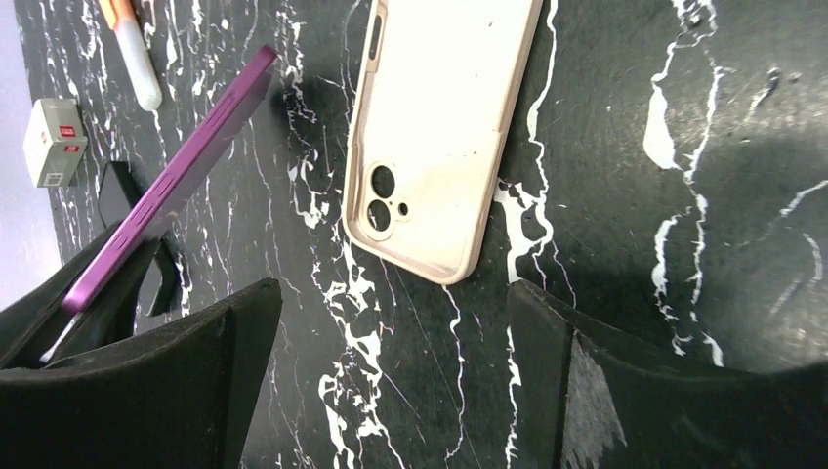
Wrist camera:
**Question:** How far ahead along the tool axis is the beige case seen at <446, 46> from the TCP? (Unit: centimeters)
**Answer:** 9.2 cm forward.

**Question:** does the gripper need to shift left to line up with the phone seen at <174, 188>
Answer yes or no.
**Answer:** yes

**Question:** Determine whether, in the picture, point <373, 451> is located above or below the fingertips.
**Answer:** In the picture, point <373, 451> is below the fingertips.

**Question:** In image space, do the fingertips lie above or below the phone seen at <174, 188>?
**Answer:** The fingertips appear below the phone seen at <174, 188> in the picture.

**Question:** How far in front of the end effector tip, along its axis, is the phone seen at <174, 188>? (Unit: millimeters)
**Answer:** 52 mm or so.

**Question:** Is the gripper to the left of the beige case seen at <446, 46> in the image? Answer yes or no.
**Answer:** yes

